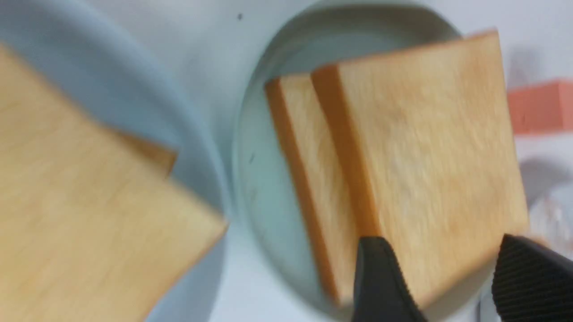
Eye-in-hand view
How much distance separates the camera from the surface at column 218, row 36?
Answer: approximately 19.1 centimetres
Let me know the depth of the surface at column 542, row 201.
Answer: approximately 28.7 centimetres
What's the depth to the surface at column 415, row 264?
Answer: approximately 18.9 centimetres
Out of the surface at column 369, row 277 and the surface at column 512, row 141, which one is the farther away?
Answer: the surface at column 512, row 141
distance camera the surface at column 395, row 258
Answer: approximately 10.2 centimetres
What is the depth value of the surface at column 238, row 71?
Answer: approximately 19.3 centimetres
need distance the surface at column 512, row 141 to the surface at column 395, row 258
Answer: approximately 16.4 centimetres
